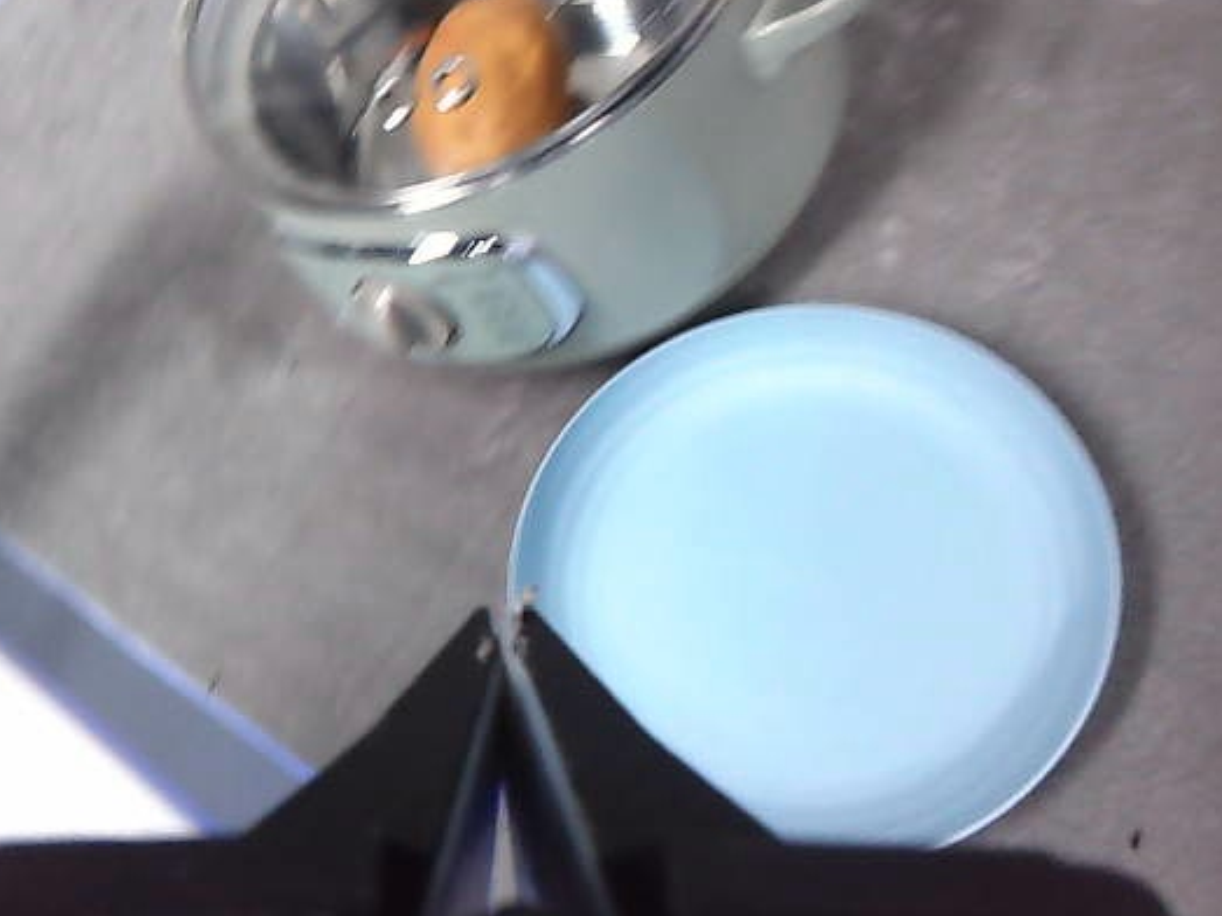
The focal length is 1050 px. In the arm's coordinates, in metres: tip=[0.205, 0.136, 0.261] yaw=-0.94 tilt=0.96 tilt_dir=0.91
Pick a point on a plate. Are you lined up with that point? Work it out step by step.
Plate: pixel (821, 538)
Where the gripper would land if lowered straight down: (784, 893)
Gap right in the picture ≈ 0.029 m
Gap up in the picture ≈ 0.115 m
Picture right, in the arm's axes = (cos(yaw), sin(yaw)) = (cos(-0.94), sin(-0.94)) = (0.590, -0.808)
Picture up, in the arm's axes = (-sin(yaw), cos(yaw)) = (0.808, 0.590)
Move = gap right * picture right + gap up * picture up = 0.029 * (0.590, -0.808) + 0.115 * (0.808, 0.590) = (0.110, 0.044) m
Goal = tip + move = (0.205, 0.136) + (0.110, 0.044) = (0.315, 0.180) m
Length of the move = sqrt(0.110^2 + 0.044^2) = 0.118 m
Lined up (within 0.02 m)? 0.118 >= 0.02, so no
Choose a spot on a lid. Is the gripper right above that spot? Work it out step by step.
Lid: pixel (405, 36)
Where the gripper would land if lowered straight down: (784, 893)
Gap right in the picture ≈ -0.117 m
Gap up in the picture ≈ 0.365 m
Picture right, in the arm's axes = (cos(yaw), sin(yaw)) = (cos(-0.94), sin(-0.94)) = (0.590, -0.808)
Picture up, in the arm's axes = (-sin(yaw), cos(yaw)) = (0.808, 0.590)
Move = gap right * picture right + gap up * picture up = -0.117 * (0.590, -0.808) + 0.365 * (0.808, 0.590) = (0.226, 0.310) m
Goal = tip + move = (0.205, 0.136) + (0.226, 0.310) = (0.431, 0.446) m
Length of the move = sqrt(0.226^2 + 0.310^2) = 0.384 m
Lined up (within 0.02 m)? 0.384 >= 0.02, so no
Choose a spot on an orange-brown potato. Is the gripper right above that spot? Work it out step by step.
Orange-brown potato: pixel (498, 31)
Where the gripper would land if lowered straight down: (784, 893)
Gap right in the picture ≈ -0.056 m
Gap up in the picture ≈ 0.297 m
Picture right, in the arm's axes = (cos(yaw), sin(yaw)) = (cos(-0.94), sin(-0.94)) = (0.590, -0.808)
Picture up, in the arm's axes = (-sin(yaw), cos(yaw)) = (0.808, 0.590)
Move = gap right * picture right + gap up * picture up = -0.056 * (0.590, -0.808) + 0.297 * (0.808, 0.590) = (0.207, 0.220) m
Goal = tip + move = (0.205, 0.136) + (0.207, 0.220) = (0.412, 0.356) m
Length of the move = sqrt(0.207^2 + 0.220^2) = 0.302 m
Lined up (within 0.02 m)? 0.302 >= 0.02, so no
